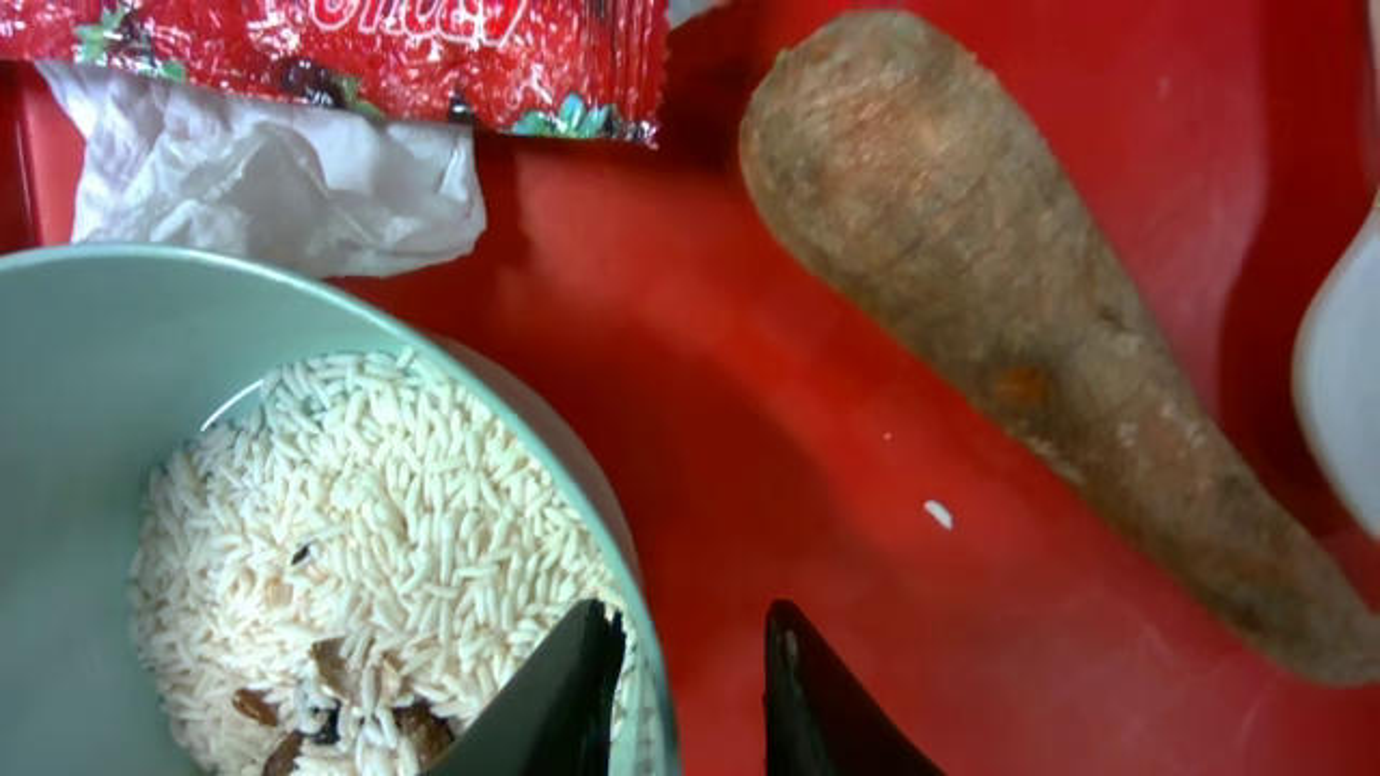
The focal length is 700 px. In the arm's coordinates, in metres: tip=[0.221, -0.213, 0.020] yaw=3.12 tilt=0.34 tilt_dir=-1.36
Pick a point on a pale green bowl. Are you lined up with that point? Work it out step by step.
Pale green bowl: at (145, 326)
Going straight down, the gripper lands at: (698, 563)
Error right in the picture ~ -0.075 m
Error up in the picture ~ 0.041 m
Picture right, in the arm's axes = (cos(yaw), sin(yaw)) = (cos(3.12), sin(3.12)) = (-1.000, 0.022)
Picture up, in the arm's axes = (-sin(yaw), cos(yaw)) = (-0.022, -1.000)
Move = error right * picture right + error up * picture up = -0.075 * (-1.000, 0.022) + 0.041 * (-0.022, -1.000) = (0.074, -0.043) m
Goal = tip + move = (0.221, -0.213) + (0.074, -0.043) = (0.295, -0.256) m
Distance to move = sqrt(0.074**2 + (-0.043)**2) = 0.086 m
Lined up (within 0.02 m)? 0.086 >= 0.02, so no
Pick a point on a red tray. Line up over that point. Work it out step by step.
Red tray: at (779, 438)
Going straight down, the gripper lands at: (698, 563)
Error right in the picture ~ 0.014 m
Error up in the picture ~ 0.023 m
Picture right, in the arm's axes = (cos(yaw), sin(yaw)) = (cos(3.12), sin(3.12)) = (-1.000, 0.022)
Picture up, in the arm's axes = (-sin(yaw), cos(yaw)) = (-0.022, -1.000)
Move = error right * picture right + error up * picture up = 0.014 * (-1.000, 0.022) + 0.023 * (-0.022, -1.000) = (-0.015, -0.023) m
Goal = tip + move = (0.221, -0.213) + (-0.015, -0.023) = (0.206, -0.236) m
Distance to move = sqrt((-0.015)**2 + (-0.023)**2) = 0.027 m
Lined up to begin with (within 0.02 m)? 0.027 >= 0.02, so no
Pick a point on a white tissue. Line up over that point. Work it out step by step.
White tissue: at (313, 190)
Going straight down, the gripper lands at: (698, 563)
Error right in the picture ~ -0.055 m
Error up in the picture ~ 0.061 m
Picture right, in the arm's axes = (cos(yaw), sin(yaw)) = (cos(3.12), sin(3.12)) = (-1.000, 0.022)
Picture up, in the arm's axes = (-sin(yaw), cos(yaw)) = (-0.022, -1.000)
Move = error right * picture right + error up * picture up = -0.055 * (-1.000, 0.022) + 0.061 * (-0.022, -1.000) = (0.054, -0.062) m
Goal = tip + move = (0.221, -0.213) + (0.054, -0.062) = (0.275, -0.275) m
Distance to move = sqrt(0.054**2 + (-0.062)**2) = 0.082 m
Lined up to begin with (within 0.02 m)? 0.082 >= 0.02, so no
